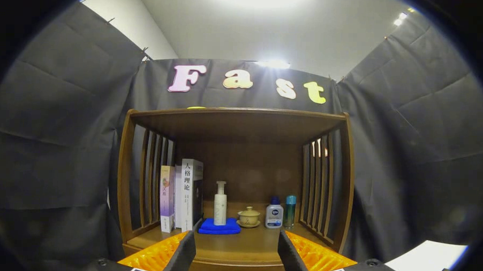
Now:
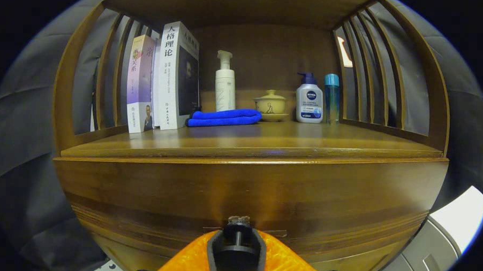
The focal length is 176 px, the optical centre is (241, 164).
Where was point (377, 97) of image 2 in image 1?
[317, 210]
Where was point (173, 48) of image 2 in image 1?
[189, 183]
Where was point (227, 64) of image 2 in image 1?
[222, 190]
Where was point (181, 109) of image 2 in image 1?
[194, 222]
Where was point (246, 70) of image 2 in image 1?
[234, 187]
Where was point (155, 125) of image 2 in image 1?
[176, 226]
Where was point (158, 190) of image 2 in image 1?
out of view
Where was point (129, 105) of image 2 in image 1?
[162, 216]
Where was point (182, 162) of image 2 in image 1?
[205, 264]
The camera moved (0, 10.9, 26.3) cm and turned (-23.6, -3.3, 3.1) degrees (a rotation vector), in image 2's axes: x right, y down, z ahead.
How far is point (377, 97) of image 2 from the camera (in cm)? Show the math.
In image 1: (317, 210)
Lens distortion: too large to triangulate
Depth ~ 24.5 cm
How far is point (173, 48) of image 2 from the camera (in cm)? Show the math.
In image 1: (189, 183)
Lens distortion: too large to triangulate
Depth ~ 23.1 cm
